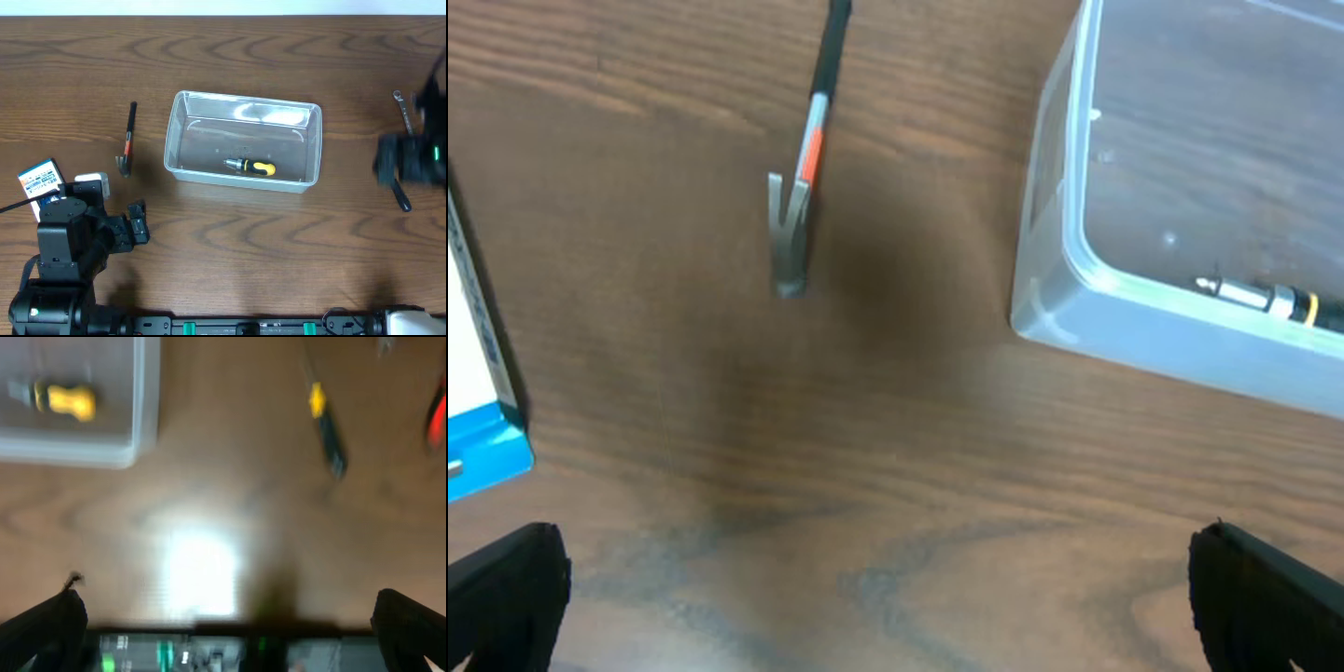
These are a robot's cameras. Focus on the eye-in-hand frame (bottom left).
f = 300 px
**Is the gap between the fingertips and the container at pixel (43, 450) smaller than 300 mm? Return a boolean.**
False

